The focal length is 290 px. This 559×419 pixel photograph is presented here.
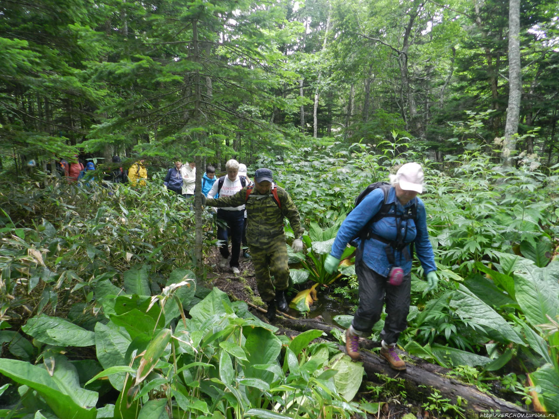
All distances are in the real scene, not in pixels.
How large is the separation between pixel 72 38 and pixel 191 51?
2.21 metres

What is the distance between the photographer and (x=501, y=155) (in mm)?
6609

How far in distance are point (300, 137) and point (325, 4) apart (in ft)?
85.9

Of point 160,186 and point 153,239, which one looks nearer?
point 153,239

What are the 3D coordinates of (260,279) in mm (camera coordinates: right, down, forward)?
(-284, 1032, 4195)

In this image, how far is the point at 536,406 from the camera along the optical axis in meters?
2.23

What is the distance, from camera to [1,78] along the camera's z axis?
362 cm

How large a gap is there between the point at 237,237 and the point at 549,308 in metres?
4.45

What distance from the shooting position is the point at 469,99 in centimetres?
1384

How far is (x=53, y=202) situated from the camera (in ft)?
14.3

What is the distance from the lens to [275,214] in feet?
13.7

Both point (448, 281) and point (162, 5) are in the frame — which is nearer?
point (448, 281)

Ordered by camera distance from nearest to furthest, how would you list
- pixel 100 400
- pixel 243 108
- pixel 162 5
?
1. pixel 100 400
2. pixel 162 5
3. pixel 243 108

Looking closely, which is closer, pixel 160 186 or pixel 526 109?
pixel 160 186

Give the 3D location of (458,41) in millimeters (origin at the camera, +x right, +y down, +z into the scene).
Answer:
(8863, -8322, 14211)

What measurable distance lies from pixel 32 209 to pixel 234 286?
10.8ft

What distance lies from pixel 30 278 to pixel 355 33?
15824mm

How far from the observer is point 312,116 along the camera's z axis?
20938mm

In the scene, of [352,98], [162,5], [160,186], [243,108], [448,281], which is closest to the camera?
[448,281]

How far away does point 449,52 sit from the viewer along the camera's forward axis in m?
16.7

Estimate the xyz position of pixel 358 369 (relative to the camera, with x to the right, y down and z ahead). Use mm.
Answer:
(759, 1532, 2744)

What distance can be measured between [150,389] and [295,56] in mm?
18632

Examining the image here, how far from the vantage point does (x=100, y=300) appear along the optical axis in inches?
101
